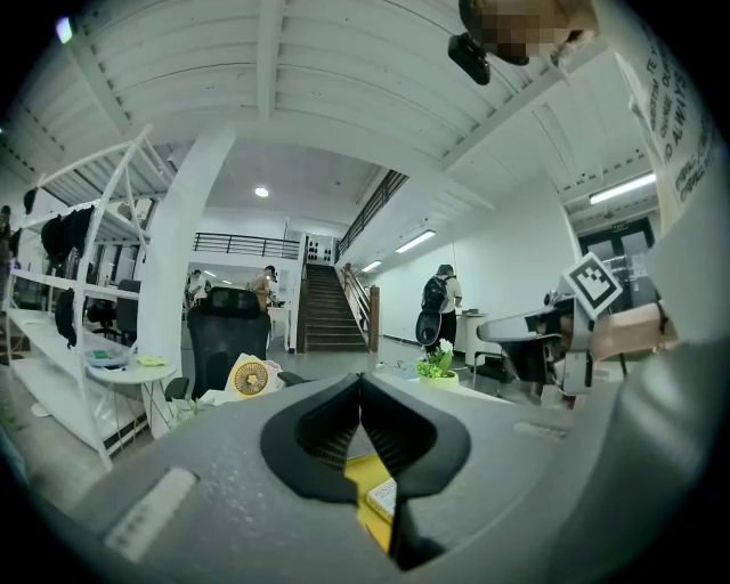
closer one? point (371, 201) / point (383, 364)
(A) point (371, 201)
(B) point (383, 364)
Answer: (B)
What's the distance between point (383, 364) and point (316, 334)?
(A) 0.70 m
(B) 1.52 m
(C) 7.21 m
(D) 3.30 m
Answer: (B)
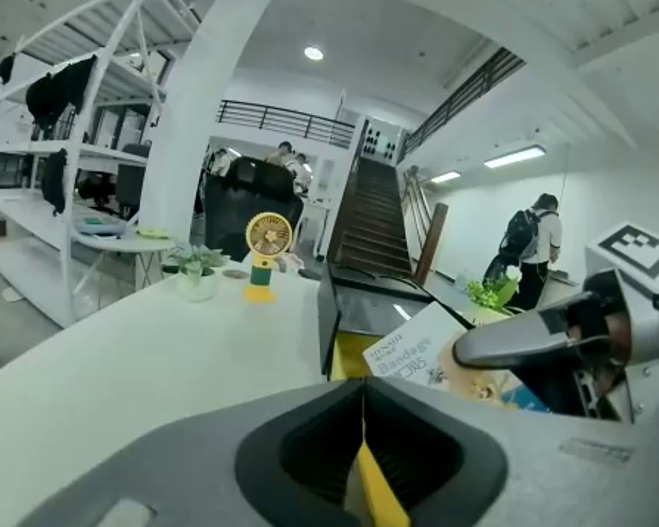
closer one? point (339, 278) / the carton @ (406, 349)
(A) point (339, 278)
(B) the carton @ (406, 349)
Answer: (B)
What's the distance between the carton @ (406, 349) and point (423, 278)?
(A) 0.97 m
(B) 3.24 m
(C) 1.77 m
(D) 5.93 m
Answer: (B)
